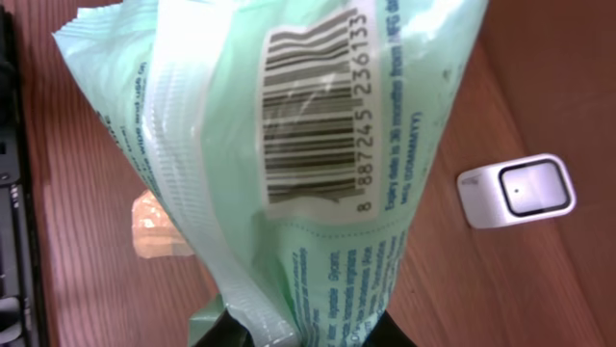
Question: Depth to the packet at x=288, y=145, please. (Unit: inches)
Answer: about 2.2 inches

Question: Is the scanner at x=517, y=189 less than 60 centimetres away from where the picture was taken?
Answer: yes

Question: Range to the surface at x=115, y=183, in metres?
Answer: about 0.416 metres

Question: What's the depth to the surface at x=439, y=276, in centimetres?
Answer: about 46.4 centimetres

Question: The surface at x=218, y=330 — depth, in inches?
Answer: about 2.4 inches

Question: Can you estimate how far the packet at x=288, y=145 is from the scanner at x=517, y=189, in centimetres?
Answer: about 49.1 centimetres

